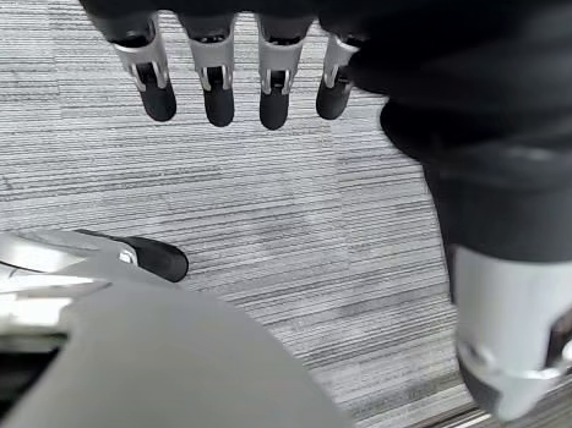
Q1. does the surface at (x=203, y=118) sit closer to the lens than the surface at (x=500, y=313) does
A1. No.

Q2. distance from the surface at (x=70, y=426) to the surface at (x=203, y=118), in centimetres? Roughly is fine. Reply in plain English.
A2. Roughly 62 cm.

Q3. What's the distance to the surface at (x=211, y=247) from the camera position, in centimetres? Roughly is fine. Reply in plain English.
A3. That's 64 cm.

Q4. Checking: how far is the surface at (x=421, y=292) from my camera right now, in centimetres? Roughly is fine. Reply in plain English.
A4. 81 cm.

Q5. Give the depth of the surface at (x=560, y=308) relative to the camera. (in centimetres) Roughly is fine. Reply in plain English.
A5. It's roughly 7 cm from the lens.

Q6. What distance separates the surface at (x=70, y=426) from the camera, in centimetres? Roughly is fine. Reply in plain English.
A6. 7 cm.

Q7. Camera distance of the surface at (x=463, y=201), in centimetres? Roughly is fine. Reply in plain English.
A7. It's about 7 cm away.

